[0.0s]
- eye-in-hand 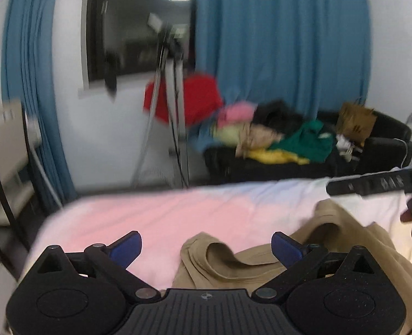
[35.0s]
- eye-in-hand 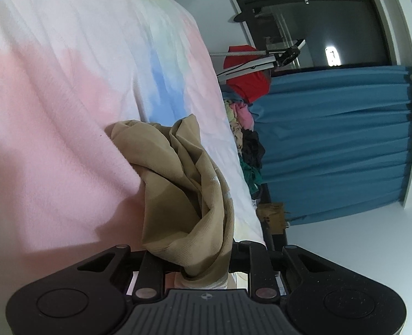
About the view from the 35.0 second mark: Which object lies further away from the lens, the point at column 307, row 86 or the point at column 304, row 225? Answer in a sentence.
I think the point at column 304, row 225.
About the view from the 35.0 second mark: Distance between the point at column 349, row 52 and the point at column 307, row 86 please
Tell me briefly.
roughly 67.5 cm
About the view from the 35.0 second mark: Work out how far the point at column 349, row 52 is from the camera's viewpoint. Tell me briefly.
Approximately 132.2 cm.
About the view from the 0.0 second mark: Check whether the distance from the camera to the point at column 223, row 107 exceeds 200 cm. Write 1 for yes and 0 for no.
0
